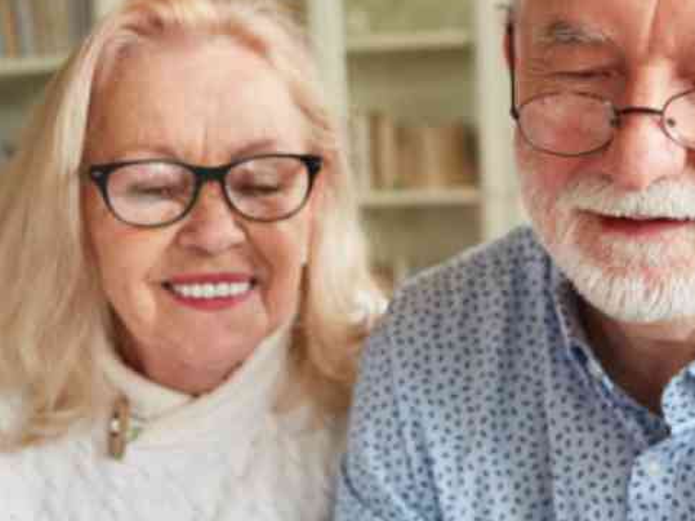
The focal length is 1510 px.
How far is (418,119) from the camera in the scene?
154 inches

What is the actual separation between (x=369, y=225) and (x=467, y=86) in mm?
441

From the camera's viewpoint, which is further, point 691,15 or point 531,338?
point 531,338

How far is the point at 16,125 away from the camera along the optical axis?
4135mm

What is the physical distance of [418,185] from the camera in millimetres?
3859

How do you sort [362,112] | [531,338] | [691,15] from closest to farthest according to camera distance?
[691,15] → [531,338] → [362,112]

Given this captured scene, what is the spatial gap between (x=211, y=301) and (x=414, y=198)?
256 centimetres

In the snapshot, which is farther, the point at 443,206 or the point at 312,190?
the point at 443,206

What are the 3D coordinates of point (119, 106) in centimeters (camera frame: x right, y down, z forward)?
(-19, -13, 129)

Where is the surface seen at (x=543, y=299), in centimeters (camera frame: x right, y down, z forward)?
(15, 3, 116)

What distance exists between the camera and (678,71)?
0.99 m

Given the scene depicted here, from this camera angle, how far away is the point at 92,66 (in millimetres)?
1290

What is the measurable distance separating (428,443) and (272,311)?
0.75 ft

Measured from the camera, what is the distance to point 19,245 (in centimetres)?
133

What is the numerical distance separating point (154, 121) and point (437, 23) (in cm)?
261

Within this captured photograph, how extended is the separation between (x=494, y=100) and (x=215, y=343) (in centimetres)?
260

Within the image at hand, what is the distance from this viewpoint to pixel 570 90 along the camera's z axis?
3.37ft

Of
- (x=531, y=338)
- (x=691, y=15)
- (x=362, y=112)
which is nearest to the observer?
(x=691, y=15)

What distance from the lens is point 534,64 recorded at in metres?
1.05

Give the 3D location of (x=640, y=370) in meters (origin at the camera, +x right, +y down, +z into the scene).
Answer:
(0.22, 0.08, 1.12)

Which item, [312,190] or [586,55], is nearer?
[586,55]

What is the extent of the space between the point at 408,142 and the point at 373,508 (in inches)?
109

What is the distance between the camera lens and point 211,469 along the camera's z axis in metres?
1.27
